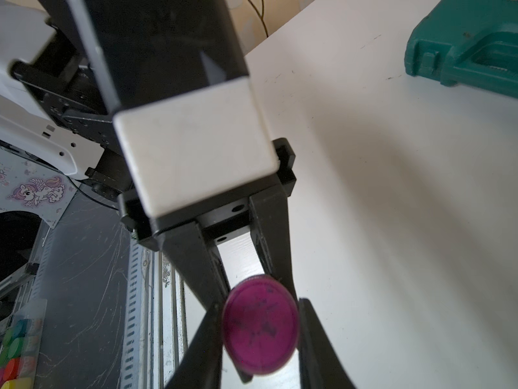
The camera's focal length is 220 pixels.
**Should a centred tool travel away from or towards the right side of the frame to grab the green tool case seen at column 492, row 45?**
towards

**Which side edge of the frame is the green tool case seen at column 492, row 45 closest to: right or left?**
right

